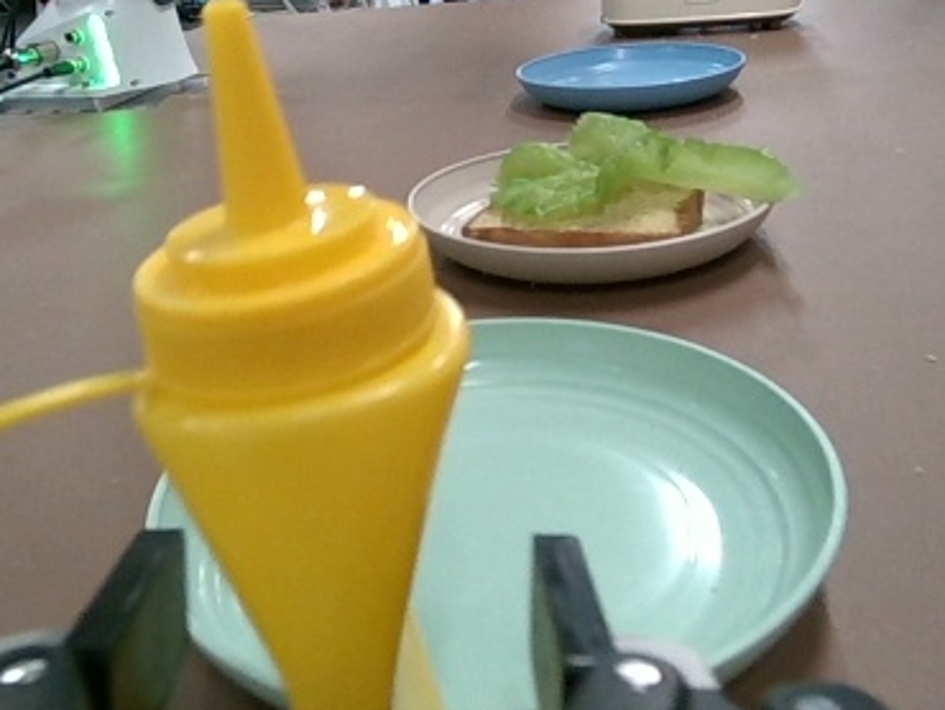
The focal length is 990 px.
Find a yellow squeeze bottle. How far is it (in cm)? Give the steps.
Position in the image: (305, 343)
Endpoints: (136, 419), (450, 411)
Size in the image = sqrt((450 - 136)^2 + (419 - 411)^2) = 314 px
Real size ≈ 3.2 cm
Distance = focal length * real size / size in the image = 990 * 3.2 / 314 = 10.1 cm
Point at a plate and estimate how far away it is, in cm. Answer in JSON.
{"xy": [634, 440], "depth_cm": 33.1}
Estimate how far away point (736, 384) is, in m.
0.33
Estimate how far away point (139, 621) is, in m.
0.13
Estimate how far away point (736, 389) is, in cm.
32.5
